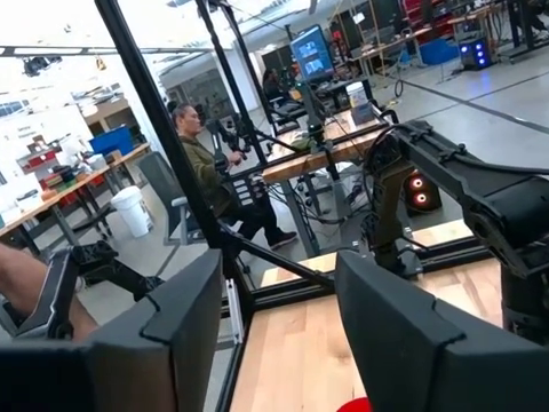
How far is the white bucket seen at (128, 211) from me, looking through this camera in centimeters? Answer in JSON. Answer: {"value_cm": 463}
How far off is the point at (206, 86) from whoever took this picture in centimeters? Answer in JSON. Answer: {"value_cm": 547}
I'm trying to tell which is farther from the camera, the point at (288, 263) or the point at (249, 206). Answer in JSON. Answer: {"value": "point at (249, 206)"}
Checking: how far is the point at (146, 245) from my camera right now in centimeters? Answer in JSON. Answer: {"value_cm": 432}
